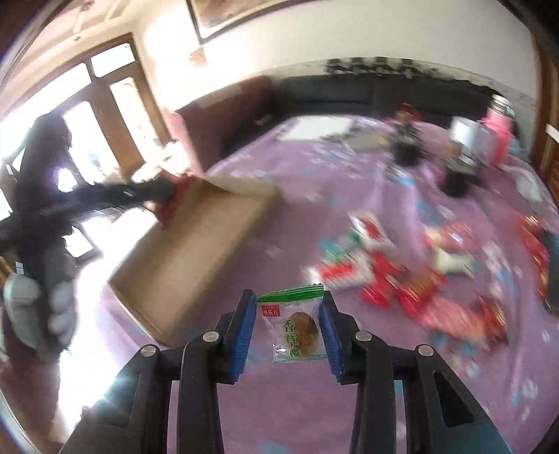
Point to the box, then give the depth in inches. Answer: (206, 251), 12.7 inches
The spot at pixel (269, 58) closer than 40 inches to the lens? Answer yes or no. Answer: no
What's the camera's distance to the spot at pixel (213, 112)? Answer: about 48.6 inches
